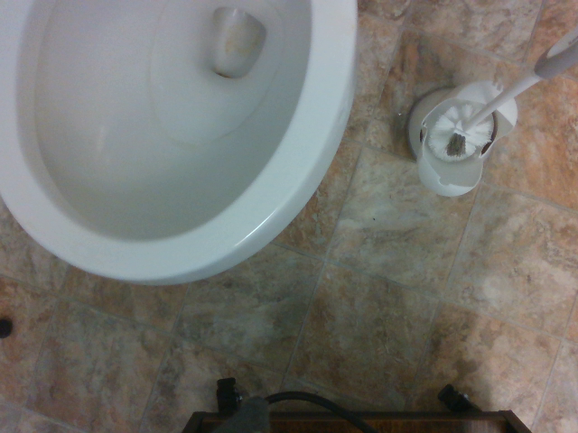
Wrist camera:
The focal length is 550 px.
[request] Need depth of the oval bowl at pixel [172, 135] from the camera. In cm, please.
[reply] Around 70.4 cm
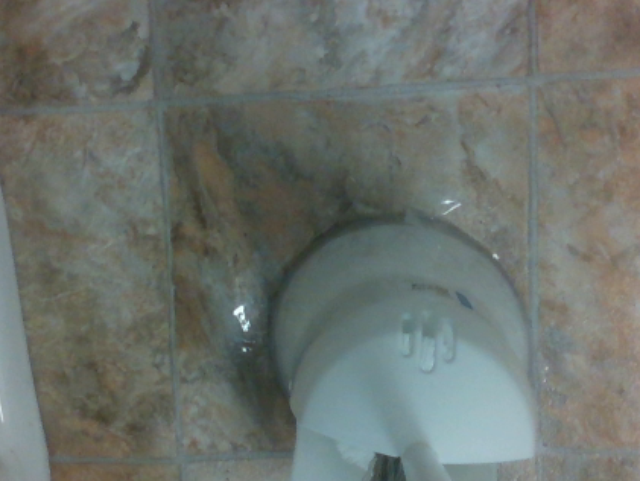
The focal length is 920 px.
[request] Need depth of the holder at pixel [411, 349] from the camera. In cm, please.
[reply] Around 33.3 cm
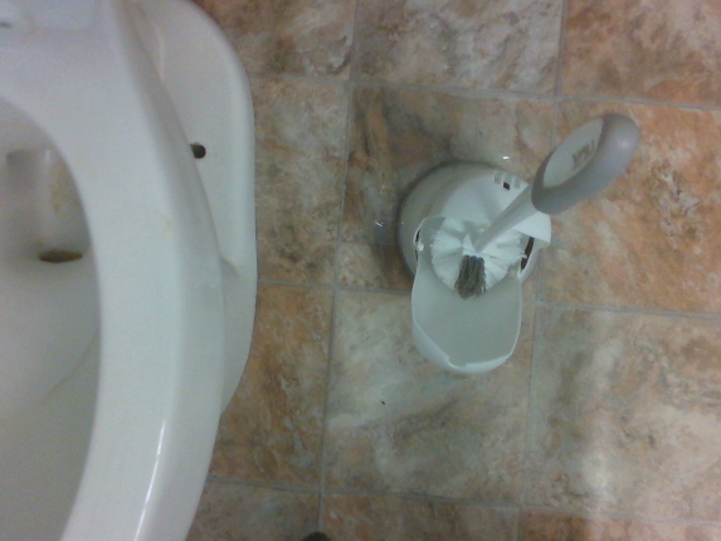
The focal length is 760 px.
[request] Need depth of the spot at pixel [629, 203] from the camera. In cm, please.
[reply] Around 74.1 cm
